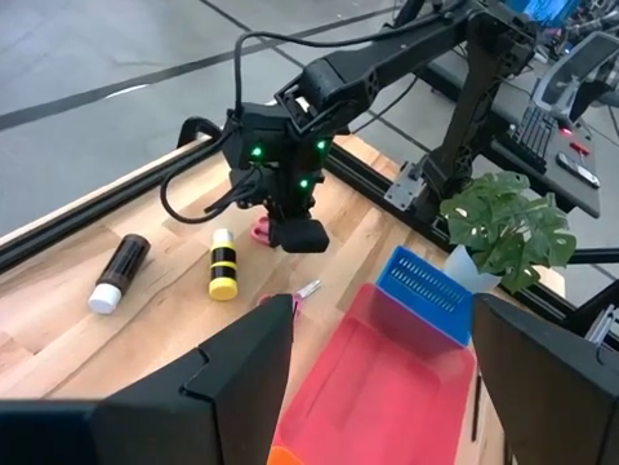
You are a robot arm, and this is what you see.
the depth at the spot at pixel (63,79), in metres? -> Estimated at 2.112 m.
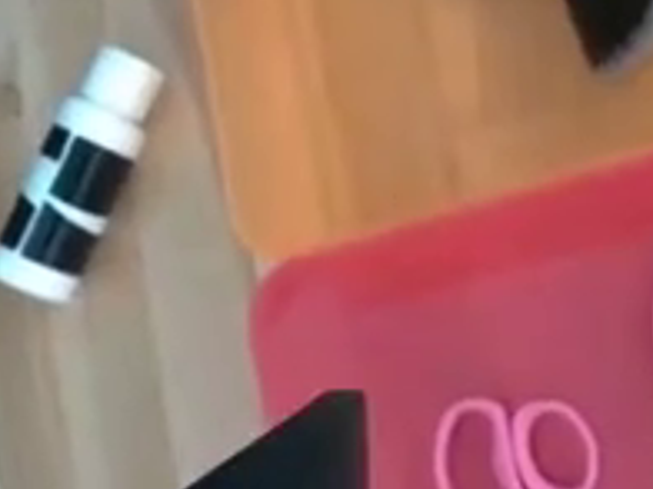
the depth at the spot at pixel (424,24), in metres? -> Estimated at 0.422 m.
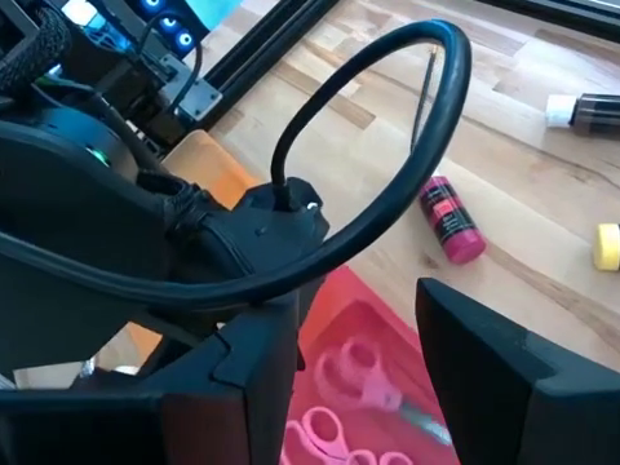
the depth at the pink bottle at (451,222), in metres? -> Estimated at 0.344 m.
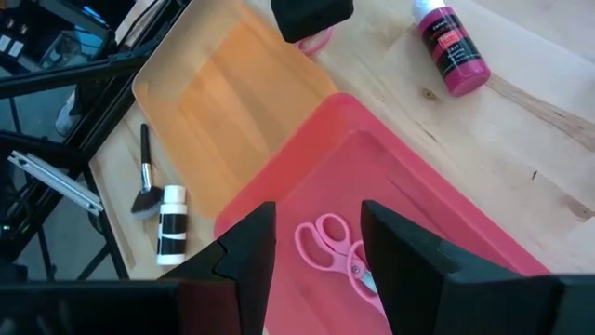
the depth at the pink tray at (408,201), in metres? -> Estimated at 0.277 m.
